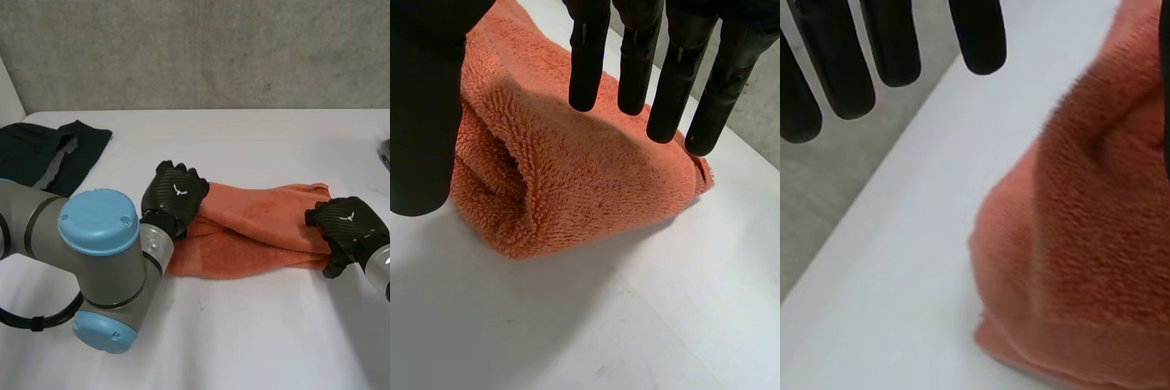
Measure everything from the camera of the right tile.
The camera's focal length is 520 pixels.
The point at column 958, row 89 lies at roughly 0.60 m from the camera.
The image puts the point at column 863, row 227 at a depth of 0.54 m.
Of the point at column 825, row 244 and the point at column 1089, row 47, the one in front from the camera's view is the point at column 1089, row 47.
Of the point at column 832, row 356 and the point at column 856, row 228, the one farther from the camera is the point at column 856, row 228.
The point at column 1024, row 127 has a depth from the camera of 0.37 m.
